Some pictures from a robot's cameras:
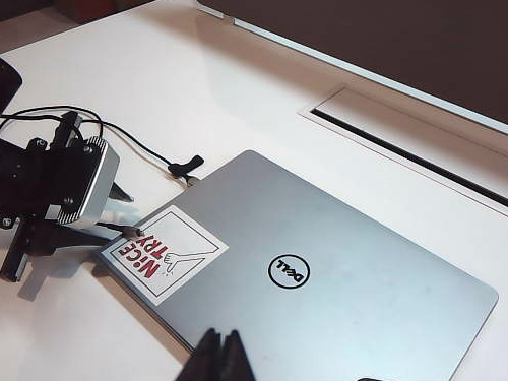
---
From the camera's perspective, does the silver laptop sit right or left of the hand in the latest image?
right
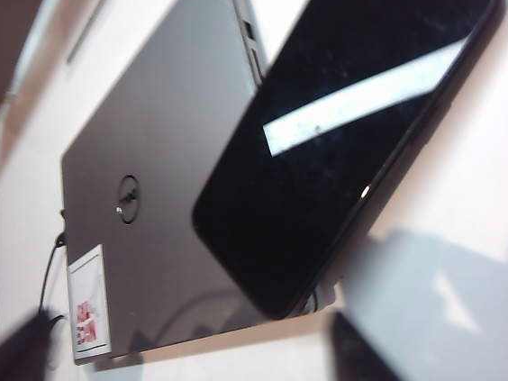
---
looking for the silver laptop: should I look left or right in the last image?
left
